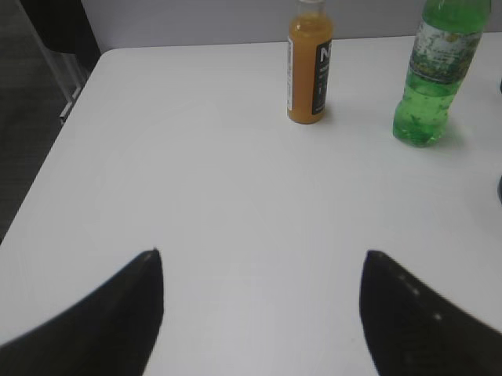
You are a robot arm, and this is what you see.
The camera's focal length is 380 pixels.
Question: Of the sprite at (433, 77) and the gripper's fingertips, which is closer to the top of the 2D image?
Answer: The sprite at (433, 77) is closer to the top edge than the gripper's fingertips.

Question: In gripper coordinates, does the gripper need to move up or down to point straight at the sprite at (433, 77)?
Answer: Go up.

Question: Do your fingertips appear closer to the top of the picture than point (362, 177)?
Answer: No.

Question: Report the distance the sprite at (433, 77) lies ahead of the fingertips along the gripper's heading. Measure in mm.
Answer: Estimated 297 millimeters.

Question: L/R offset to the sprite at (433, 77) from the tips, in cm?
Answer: 17.5 centimeters to the right, more or less.

